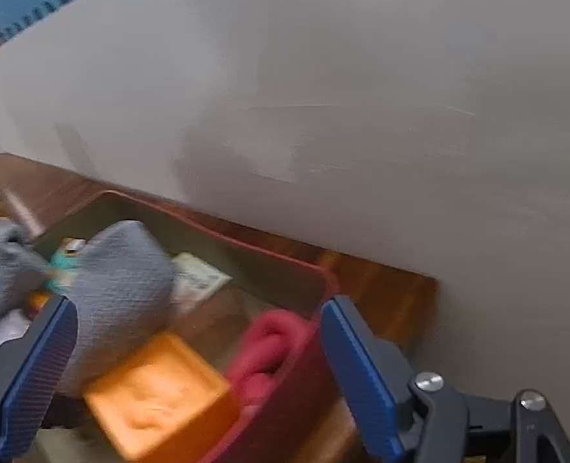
Question: How far into the scene is the surface at (479, 5), counting from the camera? No need to be exact.
Answer: I'd say 13 cm.

Question: How far into the scene is the surface at (392, 233), counting from the camera? No need to be exact.
Answer: I'd say 25 cm.

Question: How far into the scene is the surface at (121, 141), counting from the camera? No need to be exact.
Answer: I'd say 39 cm.

Question: How far into the scene is the surface at (235, 297), counting from the camera? No need to be exact.
Answer: I'd say 23 cm.

Question: How far into the scene is the surface at (446, 403), counting from the camera? No need to be exact.
Answer: I'd say 7 cm.

Question: How far into the scene is the surface at (117, 119), counting from the camera? No need to be exact.
Answer: I'd say 36 cm.

